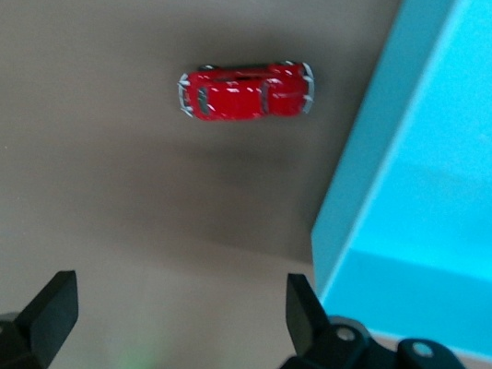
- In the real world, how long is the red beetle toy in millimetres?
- 119mm
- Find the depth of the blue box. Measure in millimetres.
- 342mm
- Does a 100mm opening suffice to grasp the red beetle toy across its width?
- Yes
